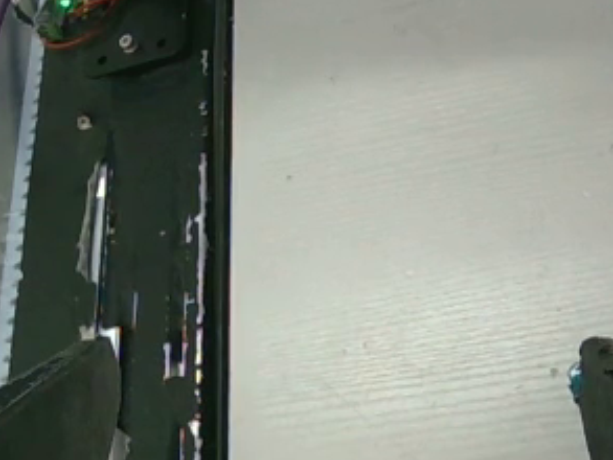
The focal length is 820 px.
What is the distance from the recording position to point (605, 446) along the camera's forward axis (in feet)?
0.423

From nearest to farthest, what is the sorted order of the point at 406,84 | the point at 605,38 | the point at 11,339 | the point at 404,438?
1. the point at 404,438
2. the point at 605,38
3. the point at 406,84
4. the point at 11,339

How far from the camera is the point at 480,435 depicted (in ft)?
1.091

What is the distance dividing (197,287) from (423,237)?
11.8cm

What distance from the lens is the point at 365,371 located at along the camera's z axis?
36.4cm

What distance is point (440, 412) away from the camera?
0.343 meters

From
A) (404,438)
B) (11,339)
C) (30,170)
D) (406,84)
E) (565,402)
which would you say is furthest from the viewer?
(30,170)

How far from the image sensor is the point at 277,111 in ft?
1.447

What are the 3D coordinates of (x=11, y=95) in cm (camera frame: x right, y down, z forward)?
(-18.3, -8.3, 52.2)

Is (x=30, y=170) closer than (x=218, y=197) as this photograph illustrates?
No

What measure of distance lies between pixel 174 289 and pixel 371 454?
0.136 metres

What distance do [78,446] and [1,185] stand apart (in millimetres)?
397

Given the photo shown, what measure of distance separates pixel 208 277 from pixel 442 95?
0.148 m

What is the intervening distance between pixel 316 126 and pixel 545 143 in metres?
0.118

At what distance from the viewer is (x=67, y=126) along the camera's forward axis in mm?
490

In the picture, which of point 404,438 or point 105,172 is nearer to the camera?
point 404,438

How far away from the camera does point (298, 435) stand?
364 millimetres

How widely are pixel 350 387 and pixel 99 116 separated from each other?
9.01 inches

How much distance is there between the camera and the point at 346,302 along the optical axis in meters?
0.381

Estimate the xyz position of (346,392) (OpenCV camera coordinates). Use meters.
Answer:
(0.018, 0.073, 0.364)

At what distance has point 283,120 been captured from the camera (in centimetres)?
43.7

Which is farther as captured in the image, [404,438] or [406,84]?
[406,84]

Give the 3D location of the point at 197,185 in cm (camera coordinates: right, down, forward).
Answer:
(-5.7, -2.4, 44.0)
